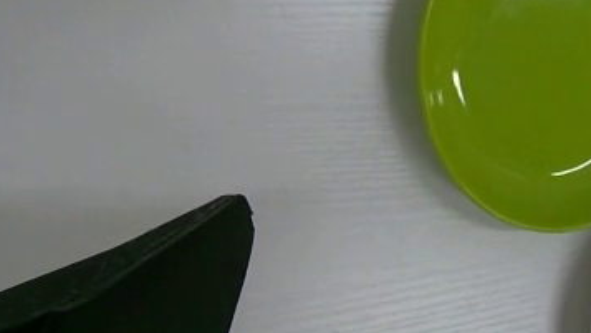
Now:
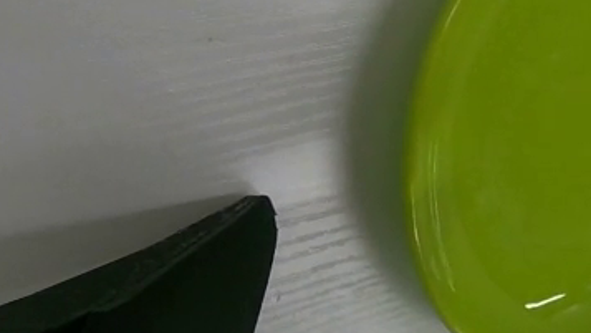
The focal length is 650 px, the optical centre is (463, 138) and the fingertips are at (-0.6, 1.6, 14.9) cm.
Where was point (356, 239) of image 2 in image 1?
[382, 125]
